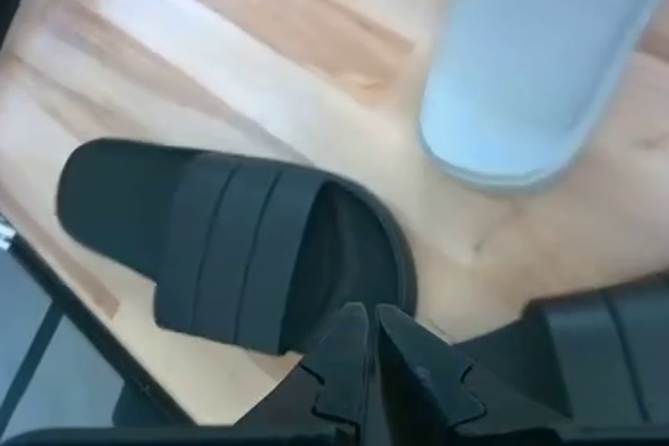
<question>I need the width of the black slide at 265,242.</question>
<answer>It's about 0.098 m across.</answer>
